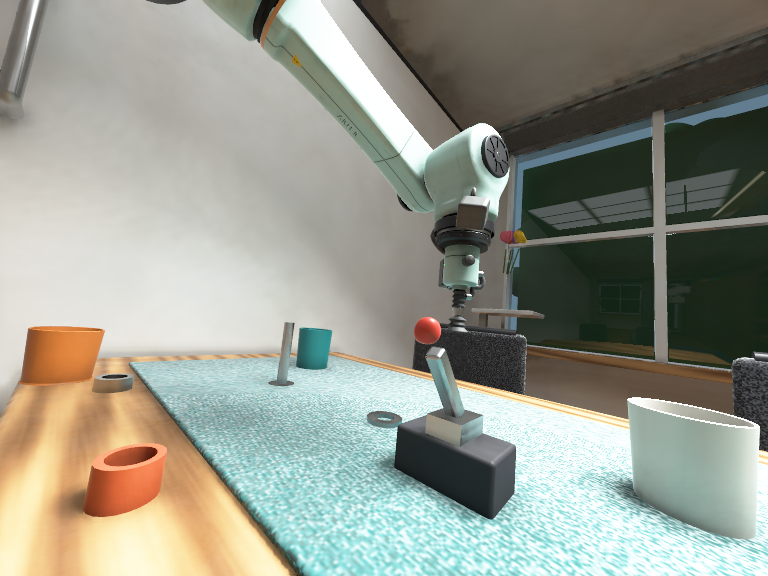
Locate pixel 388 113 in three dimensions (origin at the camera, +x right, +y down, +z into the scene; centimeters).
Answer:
(0.5, -20.7, 33.5)

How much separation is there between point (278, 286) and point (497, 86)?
2.205 m

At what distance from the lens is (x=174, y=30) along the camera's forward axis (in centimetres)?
79.0

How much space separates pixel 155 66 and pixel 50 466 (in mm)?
968

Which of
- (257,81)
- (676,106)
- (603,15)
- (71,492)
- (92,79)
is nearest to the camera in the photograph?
(71,492)

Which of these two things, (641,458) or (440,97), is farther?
(440,97)

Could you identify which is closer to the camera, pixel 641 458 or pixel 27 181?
pixel 641 458

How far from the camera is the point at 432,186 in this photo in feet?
1.136

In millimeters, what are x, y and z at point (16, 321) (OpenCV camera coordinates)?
(-766, 70, 587)

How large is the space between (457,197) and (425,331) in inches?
6.54

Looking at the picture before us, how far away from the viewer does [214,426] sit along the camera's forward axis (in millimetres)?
337

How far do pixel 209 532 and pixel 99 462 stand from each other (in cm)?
9.9

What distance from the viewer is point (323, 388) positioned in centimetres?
55.8

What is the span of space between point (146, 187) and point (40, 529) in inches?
32.02

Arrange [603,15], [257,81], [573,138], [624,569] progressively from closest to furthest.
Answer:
[624,569], [257,81], [603,15], [573,138]

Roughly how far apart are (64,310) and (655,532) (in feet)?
3.395

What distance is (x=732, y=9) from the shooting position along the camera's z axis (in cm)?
148.3

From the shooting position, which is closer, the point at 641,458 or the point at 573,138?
the point at 641,458

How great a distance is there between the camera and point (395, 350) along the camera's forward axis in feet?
4.978

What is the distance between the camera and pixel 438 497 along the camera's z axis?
0.791 ft

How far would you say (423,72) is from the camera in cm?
203.3

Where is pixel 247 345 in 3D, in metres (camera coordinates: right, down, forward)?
(-0.454, 0.191, 0.937)

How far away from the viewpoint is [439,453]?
0.254m
